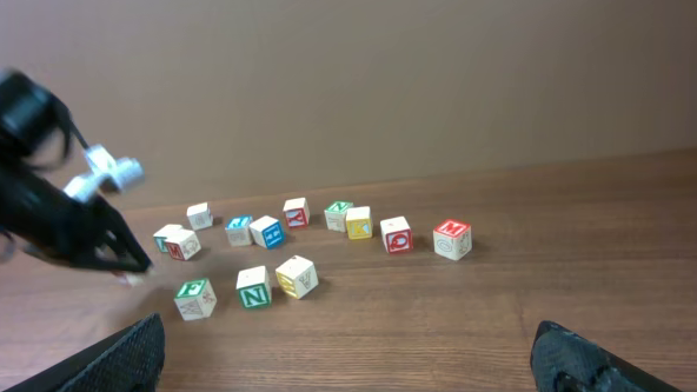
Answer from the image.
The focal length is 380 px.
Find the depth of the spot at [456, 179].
58.4 centimeters.
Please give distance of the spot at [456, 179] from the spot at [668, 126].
Straight line: 29.7 centimeters.
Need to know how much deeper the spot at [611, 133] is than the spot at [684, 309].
About 24.6 centimeters further away.
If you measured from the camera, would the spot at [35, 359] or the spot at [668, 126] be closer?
The spot at [35, 359], I think.
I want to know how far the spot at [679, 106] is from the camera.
Close to 51.7 centimeters.
